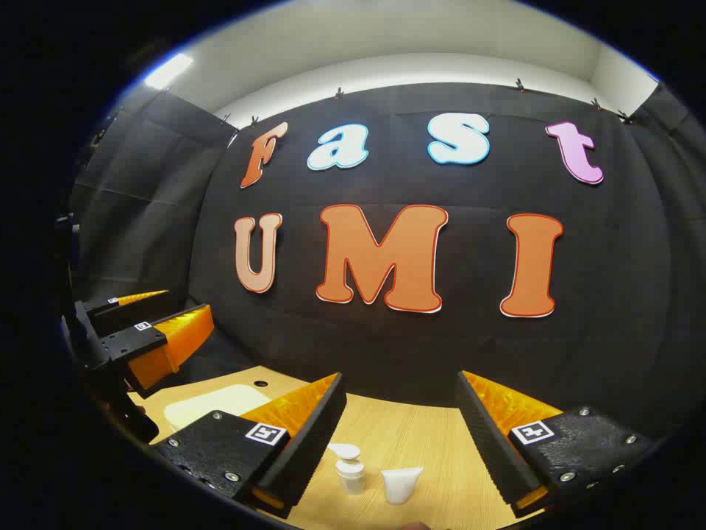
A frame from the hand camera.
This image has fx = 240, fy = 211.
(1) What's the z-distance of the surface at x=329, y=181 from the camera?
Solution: 71.0cm from the camera.
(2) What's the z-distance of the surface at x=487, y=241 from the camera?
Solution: 50.6cm from the camera.
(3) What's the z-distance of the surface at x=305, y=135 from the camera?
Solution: 79.5cm from the camera.
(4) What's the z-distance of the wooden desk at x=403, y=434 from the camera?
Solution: 45.2cm from the camera.
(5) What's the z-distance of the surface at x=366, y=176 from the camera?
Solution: 65.7cm from the camera.
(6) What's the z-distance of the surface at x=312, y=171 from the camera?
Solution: 74.7cm from the camera.
